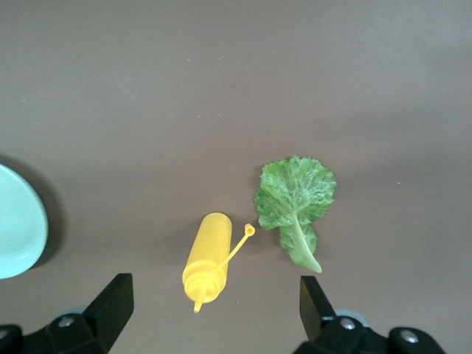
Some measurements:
Input: With 500 mm more along my pointing direction, would I still be short of the lettuce leaf at [293, 195]?
A: Yes
B: No
Output: B
Input: Identify whether the yellow squeeze bottle at [205, 272] is left or right of the gripper in the image.
A: right
B: left
Output: B
Input: 100 mm forward along the gripper axis — would that still leave it short of the mint-green plate at [23, 219]?
A: No
B: Yes
Output: B
Input: Is the gripper currently to the right of the mint-green plate at [23, 219], so that it must move left?
A: No
B: Yes
Output: B
Input: Exercise: find the lateral displacement from the fingertips to the lettuce leaf at [293, 195].
A: right 92 mm
B: left 92 mm
Output: A
Input: how far in front of the tool tip is the yellow squeeze bottle at [205, 272], along the approach
A: 63 mm
B: 32 mm
C: 125 mm
Output: C
